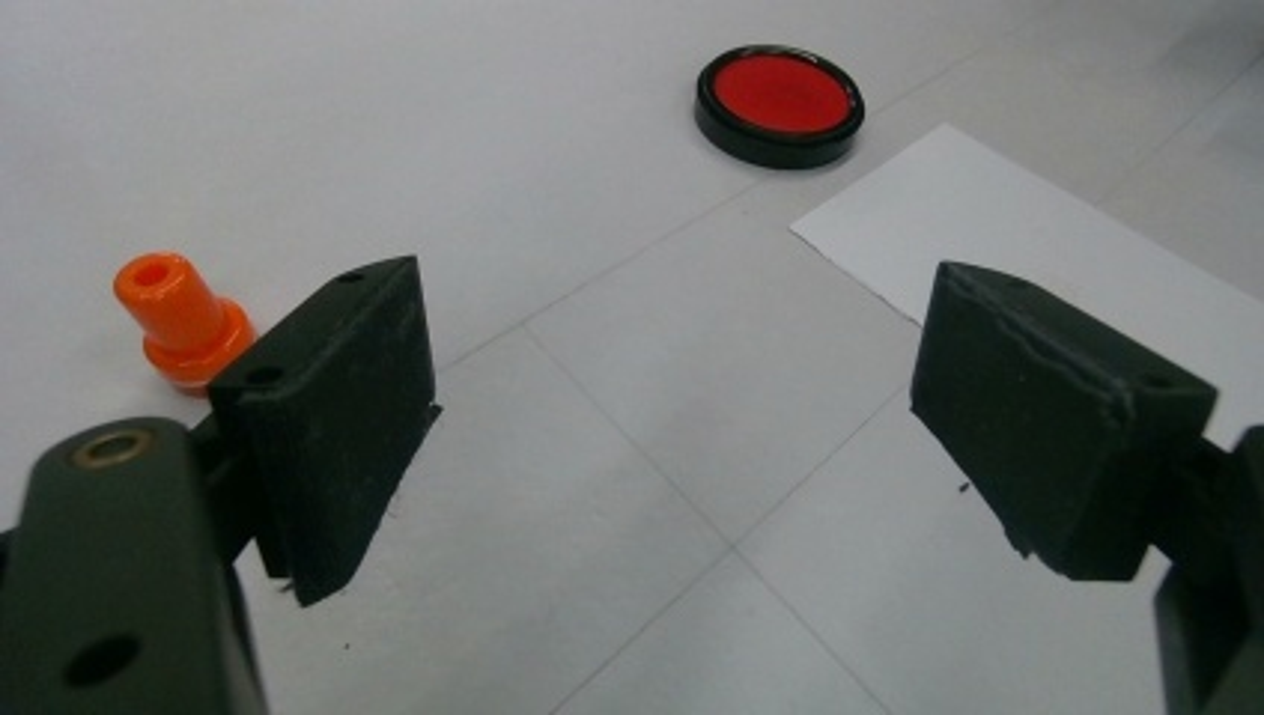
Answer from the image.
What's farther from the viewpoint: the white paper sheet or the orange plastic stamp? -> The white paper sheet.
